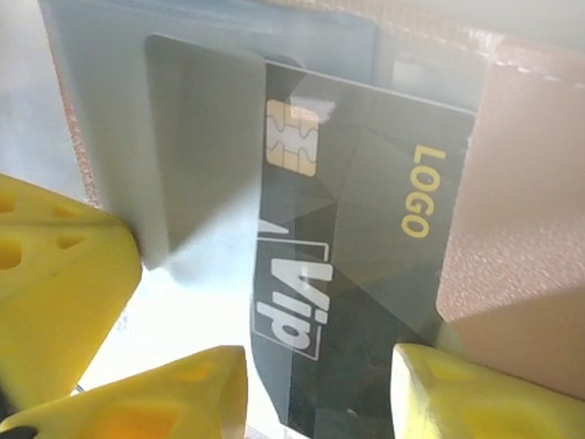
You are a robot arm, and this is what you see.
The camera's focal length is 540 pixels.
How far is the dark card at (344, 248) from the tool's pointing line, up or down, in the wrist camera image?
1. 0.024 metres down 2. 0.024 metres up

2

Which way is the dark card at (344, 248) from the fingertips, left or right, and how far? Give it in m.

0.003 metres to the right

